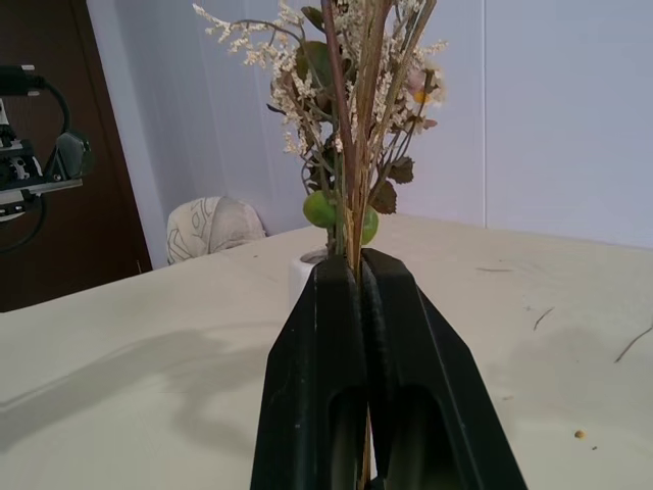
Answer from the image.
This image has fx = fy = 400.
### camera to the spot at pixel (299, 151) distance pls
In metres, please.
Estimated at 0.219 metres.

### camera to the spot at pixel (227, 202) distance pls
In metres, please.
Estimated at 1.182 metres.

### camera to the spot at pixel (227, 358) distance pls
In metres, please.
Estimated at 0.414 metres.

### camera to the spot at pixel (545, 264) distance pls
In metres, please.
Estimated at 0.559 metres.

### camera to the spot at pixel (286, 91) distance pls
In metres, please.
Estimated at 0.207 metres.

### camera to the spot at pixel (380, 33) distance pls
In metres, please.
Estimated at 0.093 metres.

